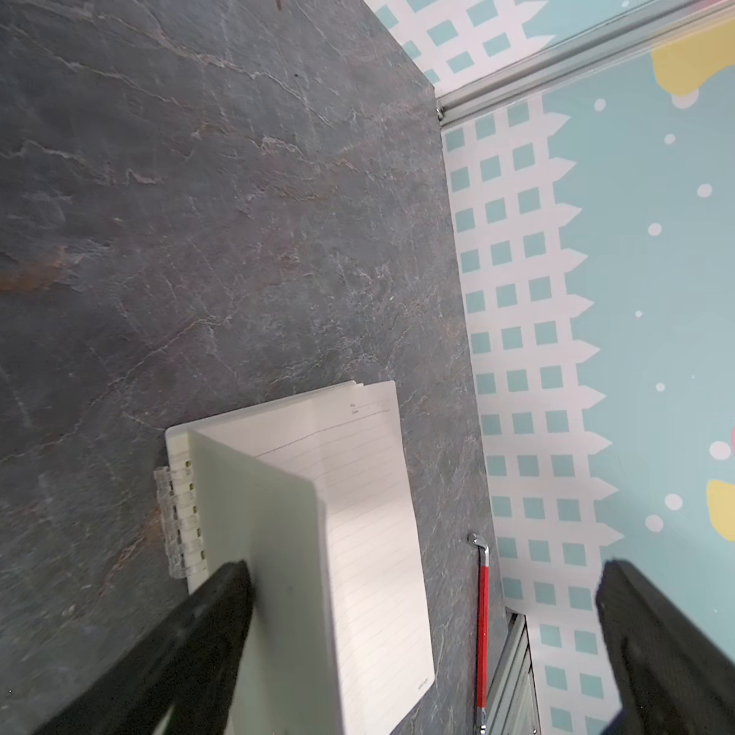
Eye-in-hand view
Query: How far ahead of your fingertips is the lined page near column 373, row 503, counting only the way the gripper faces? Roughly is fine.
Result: 0.17 m
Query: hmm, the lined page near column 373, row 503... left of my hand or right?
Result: left
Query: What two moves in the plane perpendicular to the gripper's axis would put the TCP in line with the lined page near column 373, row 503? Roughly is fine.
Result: 0.03 m to the left; 0.15 m down
